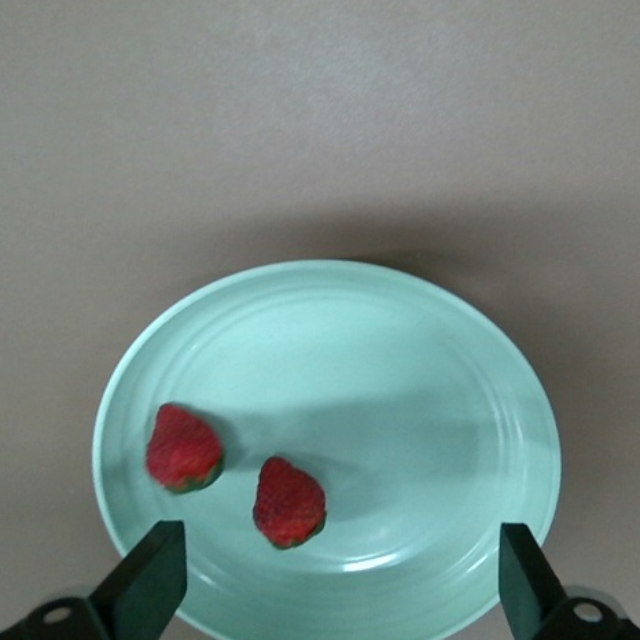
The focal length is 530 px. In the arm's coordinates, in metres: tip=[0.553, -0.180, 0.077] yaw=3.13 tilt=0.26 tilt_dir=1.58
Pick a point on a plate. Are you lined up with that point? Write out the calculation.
Plate: at (484, 370)
Spot straight below the gripper: (353, 410)
Error right in the picture ≈ 0.058 m
Error up in the picture ≈ 0.021 m
Picture right, in the arm's axes = (cos(yaw), sin(yaw)) = (cos(3.13), sin(3.13)) = (-1.000, 0.012)
Picture up, in the arm's axes = (-sin(yaw), cos(yaw)) = (-0.012, -1.000)
Move = error right × picture right + error up × picture up = 0.058 × (-1.000, 0.012) + 0.021 × (-0.012, -1.000) = (-0.058, -0.020) m
Target = tip + move = (0.553, -0.180) + (-0.058, -0.020) = (0.495, -0.200) m
Length of the move = √((-0.058)² + (-0.020)²) = 0.061 m
Lined up (within 0.02 m)? 0.061 ≥ 0.02, so no
